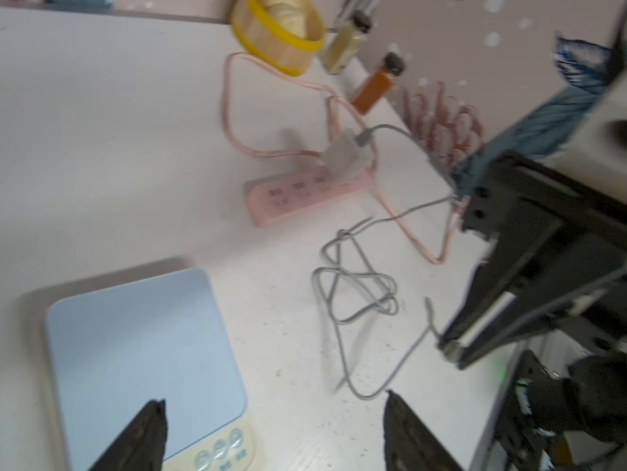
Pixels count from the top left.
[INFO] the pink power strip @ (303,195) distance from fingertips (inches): 13
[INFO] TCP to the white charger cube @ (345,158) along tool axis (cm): 37
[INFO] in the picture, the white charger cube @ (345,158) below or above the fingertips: above
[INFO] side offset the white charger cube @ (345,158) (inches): right by 4
